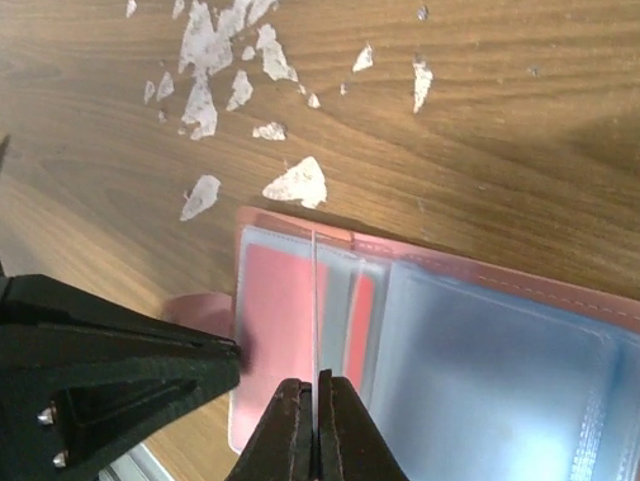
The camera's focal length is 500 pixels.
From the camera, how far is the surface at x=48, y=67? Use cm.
36.1 centimetres
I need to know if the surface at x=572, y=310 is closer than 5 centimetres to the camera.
No
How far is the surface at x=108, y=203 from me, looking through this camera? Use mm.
302 millimetres
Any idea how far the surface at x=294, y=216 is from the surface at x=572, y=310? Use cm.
10.0 centimetres
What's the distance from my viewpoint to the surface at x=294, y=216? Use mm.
187 millimetres
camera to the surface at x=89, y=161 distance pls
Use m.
0.318 metres
